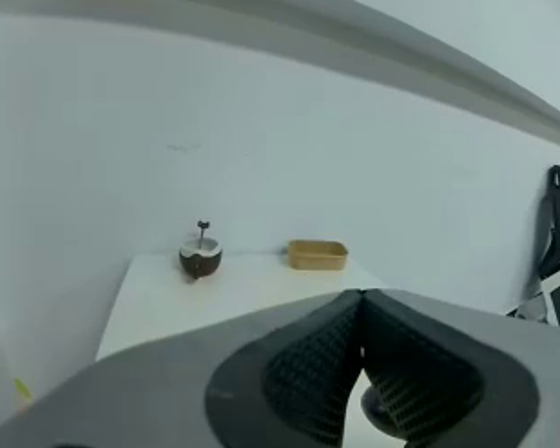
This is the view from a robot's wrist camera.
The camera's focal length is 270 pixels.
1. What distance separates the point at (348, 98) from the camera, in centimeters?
80.3 cm
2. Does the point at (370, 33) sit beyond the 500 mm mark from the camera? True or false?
true
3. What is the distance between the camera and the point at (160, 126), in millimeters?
714 mm
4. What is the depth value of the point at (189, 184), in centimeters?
77.8 cm
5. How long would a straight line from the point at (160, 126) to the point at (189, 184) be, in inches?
6.9 in
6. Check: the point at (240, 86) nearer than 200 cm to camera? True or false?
true
